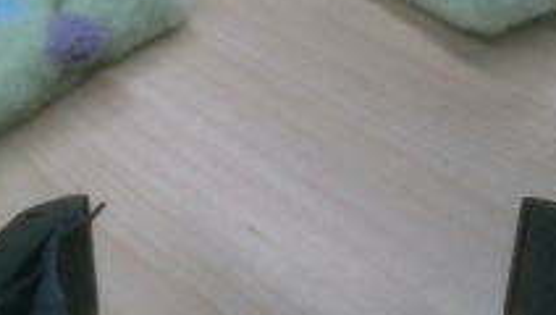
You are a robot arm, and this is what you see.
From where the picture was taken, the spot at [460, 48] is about 16.6 centimetres away.
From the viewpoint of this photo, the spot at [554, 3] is 15.2 centimetres away.
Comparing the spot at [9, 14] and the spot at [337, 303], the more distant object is the spot at [9, 14].
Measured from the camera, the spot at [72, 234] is 8.3 centimetres away.
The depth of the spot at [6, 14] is 15.8 centimetres.
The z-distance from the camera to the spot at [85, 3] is 16.6 centimetres.
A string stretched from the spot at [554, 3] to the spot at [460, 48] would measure 2.5 centimetres.
